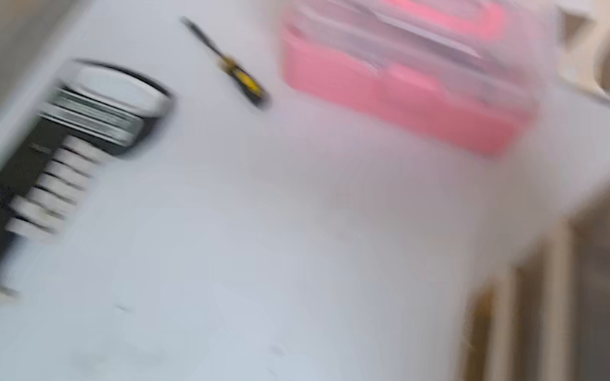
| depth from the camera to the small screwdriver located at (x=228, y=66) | 20.5 inches. |
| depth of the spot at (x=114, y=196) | 17.9 inches. |
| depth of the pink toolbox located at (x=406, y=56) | 17.9 inches. |
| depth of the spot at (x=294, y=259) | 17.7 inches. |
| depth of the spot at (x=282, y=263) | 17.6 inches. |
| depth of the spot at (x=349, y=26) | 17.7 inches. |
